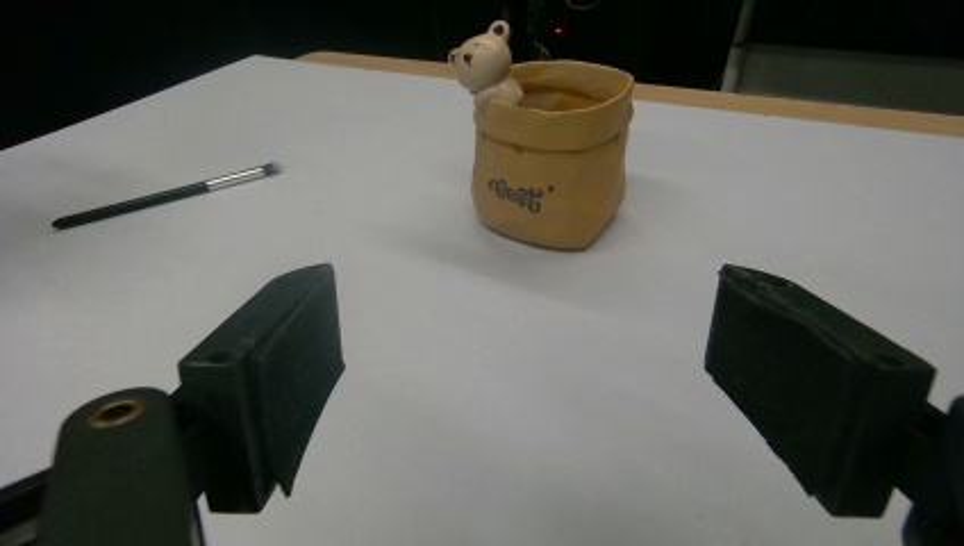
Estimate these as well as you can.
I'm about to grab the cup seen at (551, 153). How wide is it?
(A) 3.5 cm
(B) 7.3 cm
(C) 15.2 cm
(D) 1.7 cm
(B) 7.3 cm
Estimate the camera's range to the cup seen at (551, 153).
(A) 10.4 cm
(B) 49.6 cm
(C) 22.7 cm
(C) 22.7 cm
